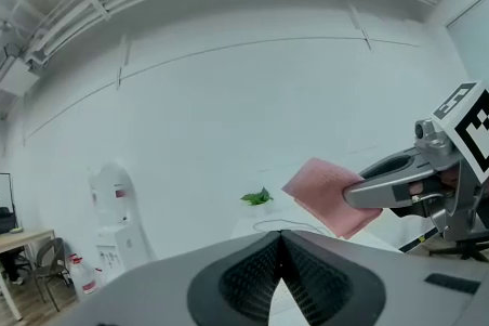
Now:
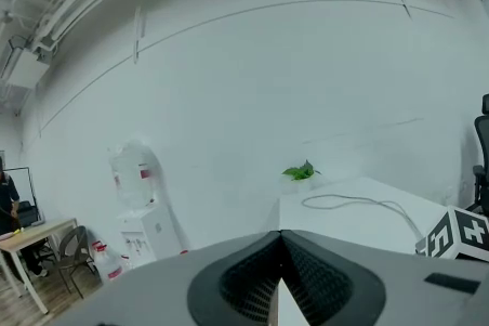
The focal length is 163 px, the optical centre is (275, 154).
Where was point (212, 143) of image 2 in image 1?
[180, 169]
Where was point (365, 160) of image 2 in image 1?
hidden
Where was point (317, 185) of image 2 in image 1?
[270, 211]
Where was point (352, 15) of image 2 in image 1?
[312, 53]
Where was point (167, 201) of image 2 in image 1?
[138, 220]
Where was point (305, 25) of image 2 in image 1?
[268, 63]
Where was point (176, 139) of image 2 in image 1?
[149, 163]
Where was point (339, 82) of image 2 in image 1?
[295, 116]
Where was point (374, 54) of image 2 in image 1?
[331, 89]
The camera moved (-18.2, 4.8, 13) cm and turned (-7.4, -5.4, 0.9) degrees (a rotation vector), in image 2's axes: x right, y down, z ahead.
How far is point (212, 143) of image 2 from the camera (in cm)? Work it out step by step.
Match in image 1: (180, 169)
Lens distortion: too large to triangulate
Depth ≈ 108.6 cm
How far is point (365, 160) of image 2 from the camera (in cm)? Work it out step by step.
Match in image 1: hidden, so can't triangulate
Depth ≈ 106.8 cm
